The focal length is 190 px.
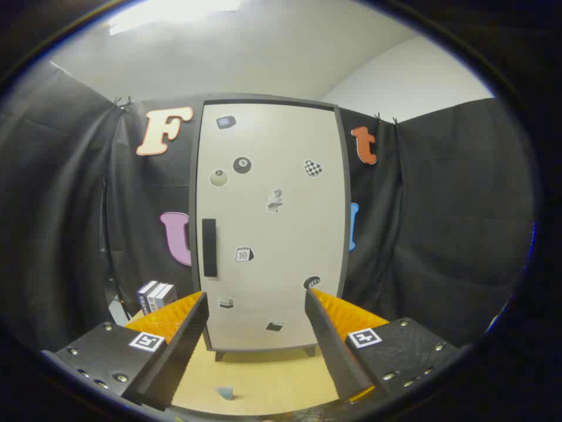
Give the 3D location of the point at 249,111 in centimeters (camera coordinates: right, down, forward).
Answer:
(-6.1, -24.9, 36.3)

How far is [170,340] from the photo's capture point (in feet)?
0.21

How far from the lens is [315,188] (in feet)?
1.24

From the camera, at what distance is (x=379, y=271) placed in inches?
39.81

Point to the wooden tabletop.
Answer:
(260, 375)

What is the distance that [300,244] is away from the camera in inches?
14.76

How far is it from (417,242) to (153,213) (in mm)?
1382

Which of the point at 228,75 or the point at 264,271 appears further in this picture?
the point at 228,75

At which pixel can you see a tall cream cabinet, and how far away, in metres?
(270, 228), 0.364 metres

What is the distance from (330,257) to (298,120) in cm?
34.3

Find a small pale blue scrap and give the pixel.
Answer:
[225, 392]

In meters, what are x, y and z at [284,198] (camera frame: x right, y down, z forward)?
(0.007, -0.027, 0.368)

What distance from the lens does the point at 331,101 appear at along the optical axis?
1686 millimetres

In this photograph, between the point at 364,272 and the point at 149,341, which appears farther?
the point at 364,272

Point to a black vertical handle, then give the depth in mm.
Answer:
[209, 248], 337 mm

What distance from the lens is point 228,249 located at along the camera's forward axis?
0.35 m

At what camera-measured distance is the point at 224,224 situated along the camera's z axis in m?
0.35

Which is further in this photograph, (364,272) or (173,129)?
(364,272)

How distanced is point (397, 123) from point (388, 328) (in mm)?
1418

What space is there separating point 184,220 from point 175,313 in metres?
0.73

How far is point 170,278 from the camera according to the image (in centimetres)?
73.0
